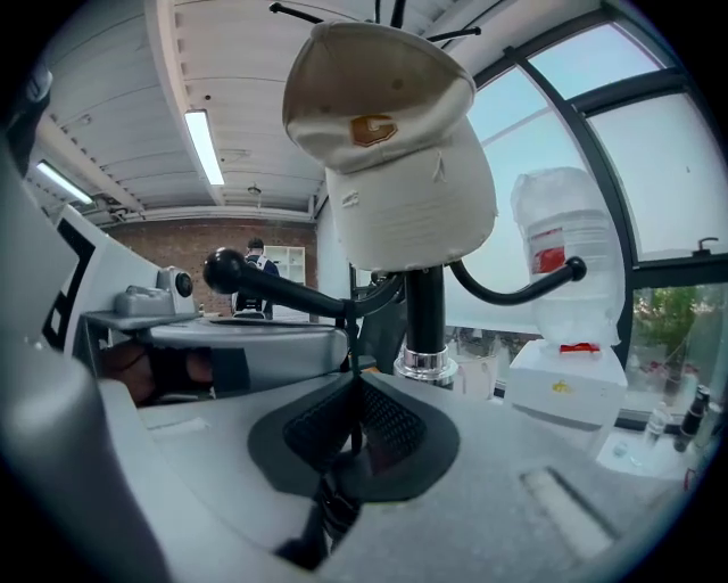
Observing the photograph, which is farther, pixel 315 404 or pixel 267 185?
pixel 267 185

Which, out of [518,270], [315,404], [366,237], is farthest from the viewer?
[518,270]

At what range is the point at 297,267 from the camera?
2.958 m

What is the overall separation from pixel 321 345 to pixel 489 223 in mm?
127

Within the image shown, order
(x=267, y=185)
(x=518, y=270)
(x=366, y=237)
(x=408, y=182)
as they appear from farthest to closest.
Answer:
(x=267, y=185) → (x=518, y=270) → (x=366, y=237) → (x=408, y=182)

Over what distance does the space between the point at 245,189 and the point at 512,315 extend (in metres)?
3.727

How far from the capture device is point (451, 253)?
0.095 meters

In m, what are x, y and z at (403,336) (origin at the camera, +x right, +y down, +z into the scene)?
(0.187, 0.219, 0.755)

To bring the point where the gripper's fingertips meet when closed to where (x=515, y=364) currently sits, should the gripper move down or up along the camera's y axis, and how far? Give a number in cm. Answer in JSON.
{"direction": "down", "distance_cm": 14.2}

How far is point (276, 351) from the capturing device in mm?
67

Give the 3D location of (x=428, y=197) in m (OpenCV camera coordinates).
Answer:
(0.040, -0.055, 0.092)

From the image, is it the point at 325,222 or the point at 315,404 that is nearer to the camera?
the point at 315,404

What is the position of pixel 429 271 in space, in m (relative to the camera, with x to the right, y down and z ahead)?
(0.046, -0.012, 0.112)

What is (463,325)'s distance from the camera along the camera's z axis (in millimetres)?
1089

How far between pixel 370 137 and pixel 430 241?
0.268 ft

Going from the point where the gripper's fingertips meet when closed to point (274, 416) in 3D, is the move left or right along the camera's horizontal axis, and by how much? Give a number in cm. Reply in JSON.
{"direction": "left", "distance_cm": 2.9}

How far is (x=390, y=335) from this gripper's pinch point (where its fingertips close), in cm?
75.8

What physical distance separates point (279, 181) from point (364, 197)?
122.08 inches

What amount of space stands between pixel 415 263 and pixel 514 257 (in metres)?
1.056

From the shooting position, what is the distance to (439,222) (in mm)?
93

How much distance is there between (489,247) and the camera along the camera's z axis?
88.9 centimetres

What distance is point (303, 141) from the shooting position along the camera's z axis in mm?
115

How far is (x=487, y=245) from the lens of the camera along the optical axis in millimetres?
900

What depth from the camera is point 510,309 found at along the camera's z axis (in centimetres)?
80.0

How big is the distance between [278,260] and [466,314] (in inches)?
113.70

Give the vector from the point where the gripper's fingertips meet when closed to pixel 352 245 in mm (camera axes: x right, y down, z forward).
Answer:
(-1, -86, 23)
